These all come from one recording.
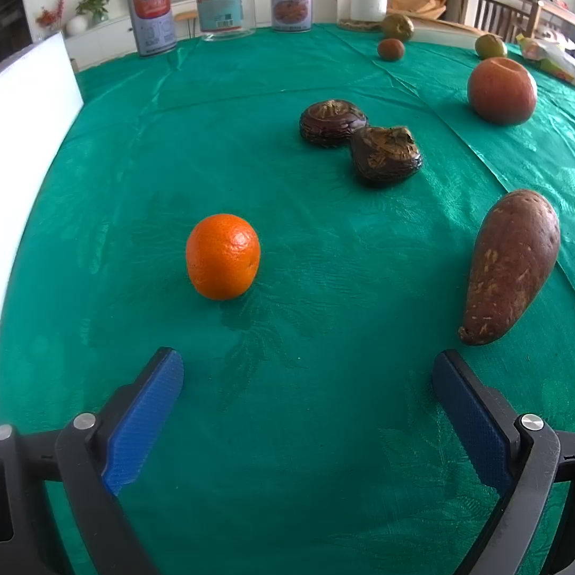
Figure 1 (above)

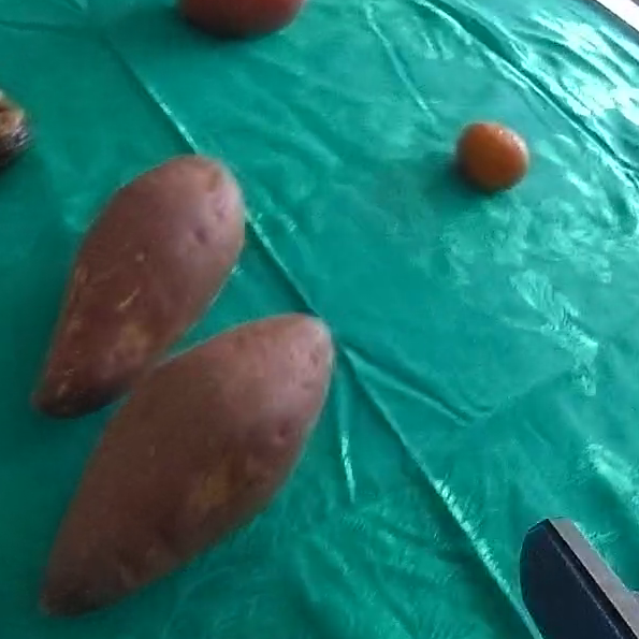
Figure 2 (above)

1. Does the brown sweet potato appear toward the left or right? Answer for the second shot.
left
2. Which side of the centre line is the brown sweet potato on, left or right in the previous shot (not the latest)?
right
